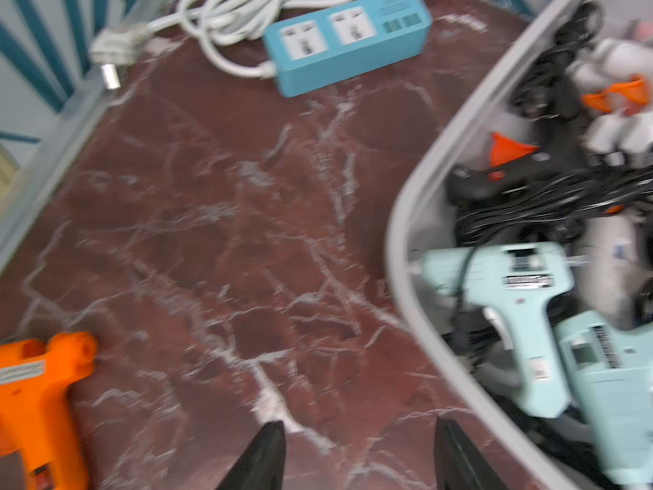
* **gripper-frame offset to the plug at (119, 44):** Left 215mm / up 124mm / forward 265mm
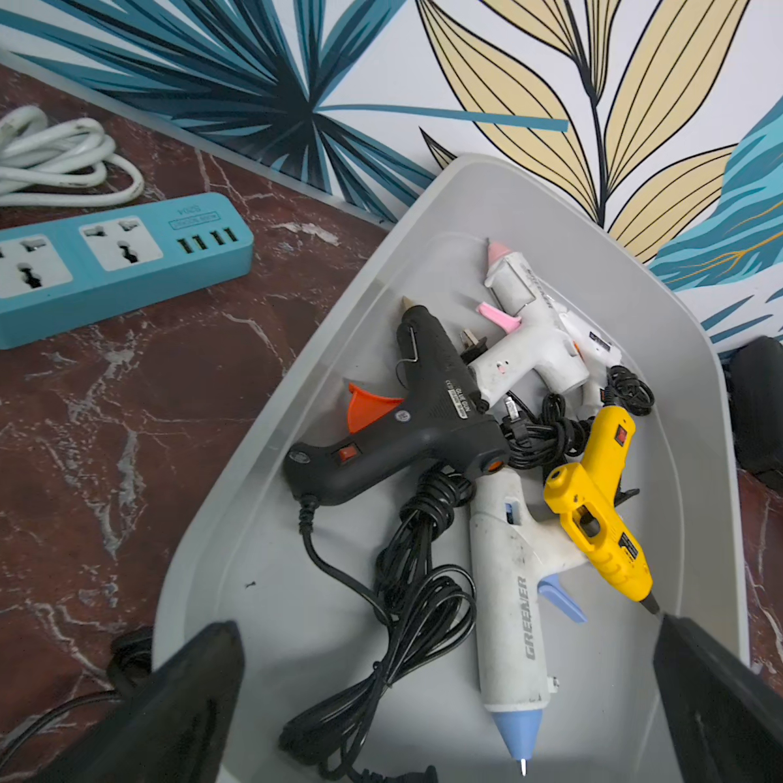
* **gripper-frame offset to the blue power strip at (42, 278):** Left 226mm / up 30mm / forward 182mm
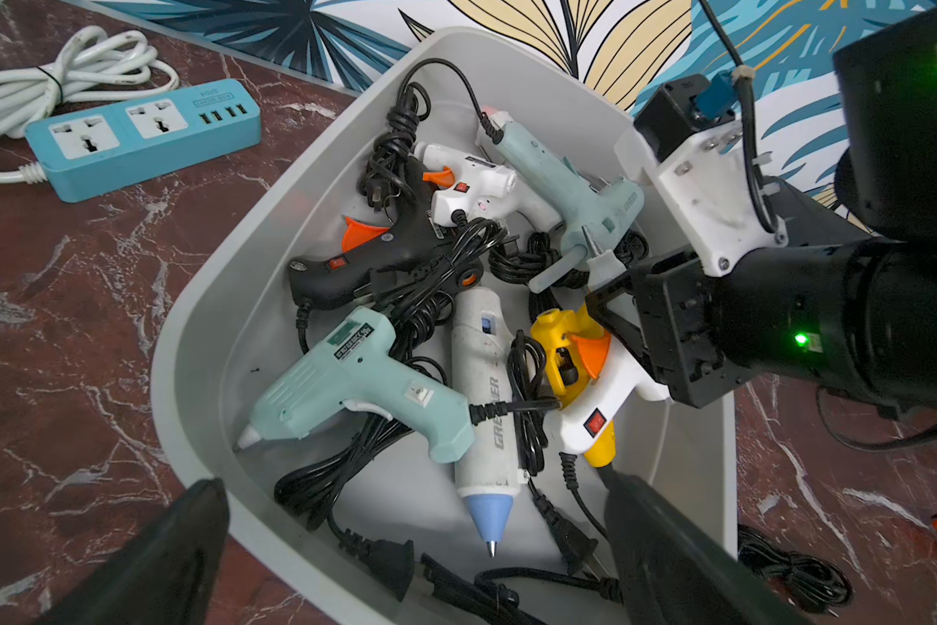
* **gripper-frame offset to the plug at (104, 147):** Left 226mm / up 29mm / forward 234mm
